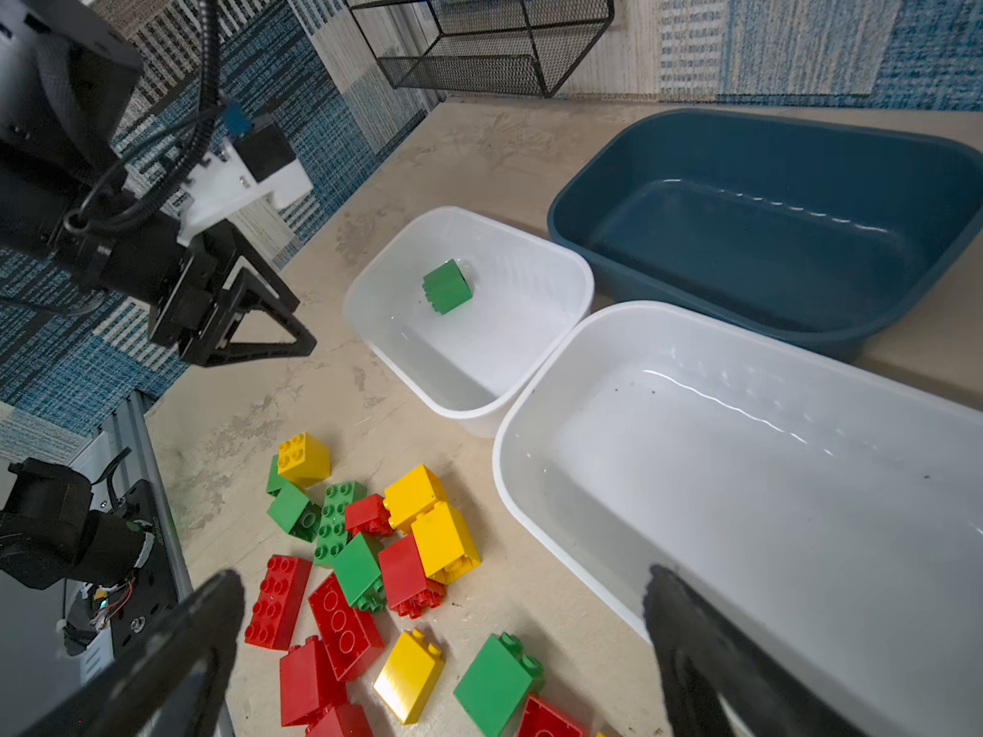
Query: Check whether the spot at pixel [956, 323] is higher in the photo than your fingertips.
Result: yes
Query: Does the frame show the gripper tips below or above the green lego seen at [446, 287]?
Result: below
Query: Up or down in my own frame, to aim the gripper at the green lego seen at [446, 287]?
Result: down
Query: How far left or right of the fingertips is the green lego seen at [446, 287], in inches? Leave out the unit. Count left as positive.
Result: -0.3
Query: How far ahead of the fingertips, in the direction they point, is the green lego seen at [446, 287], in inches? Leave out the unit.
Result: 14.2
